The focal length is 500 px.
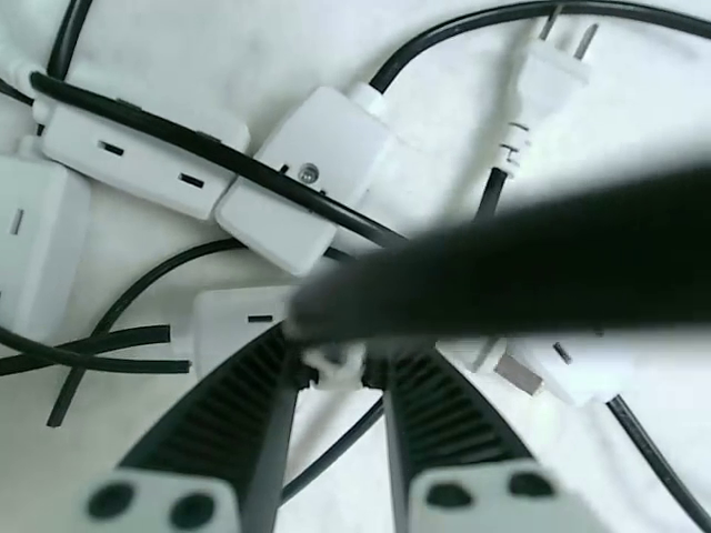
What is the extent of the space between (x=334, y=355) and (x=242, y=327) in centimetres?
3.6

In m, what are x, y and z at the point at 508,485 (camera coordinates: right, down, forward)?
(0.024, 0.034, 0.076)

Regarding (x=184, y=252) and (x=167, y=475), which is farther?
(x=184, y=252)

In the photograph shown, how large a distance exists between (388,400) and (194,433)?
37mm

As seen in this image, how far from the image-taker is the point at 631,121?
0.15 m

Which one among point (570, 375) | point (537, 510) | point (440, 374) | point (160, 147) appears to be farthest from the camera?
point (570, 375)

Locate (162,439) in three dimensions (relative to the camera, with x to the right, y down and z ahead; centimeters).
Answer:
(-3.2, 3.1, 8.6)

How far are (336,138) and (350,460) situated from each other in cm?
9.6

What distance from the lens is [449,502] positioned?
7.3cm

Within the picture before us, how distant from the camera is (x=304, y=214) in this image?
0.413ft

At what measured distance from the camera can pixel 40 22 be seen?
133 mm

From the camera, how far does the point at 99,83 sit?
5.23 inches

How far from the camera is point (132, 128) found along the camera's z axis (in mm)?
128

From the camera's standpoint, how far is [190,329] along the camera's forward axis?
0.479 ft

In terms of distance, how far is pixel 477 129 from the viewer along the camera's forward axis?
14.3 centimetres

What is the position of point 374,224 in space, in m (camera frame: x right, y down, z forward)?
(0.007, -0.009, 0.132)

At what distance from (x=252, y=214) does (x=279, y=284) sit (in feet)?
0.09

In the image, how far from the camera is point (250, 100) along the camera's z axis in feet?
0.45

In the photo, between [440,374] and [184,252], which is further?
[184,252]

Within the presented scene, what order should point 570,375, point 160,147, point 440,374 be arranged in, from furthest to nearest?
point 570,375
point 160,147
point 440,374

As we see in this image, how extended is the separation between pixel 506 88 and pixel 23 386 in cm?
16.2

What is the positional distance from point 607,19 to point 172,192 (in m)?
0.13

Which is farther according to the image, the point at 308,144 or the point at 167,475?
the point at 308,144
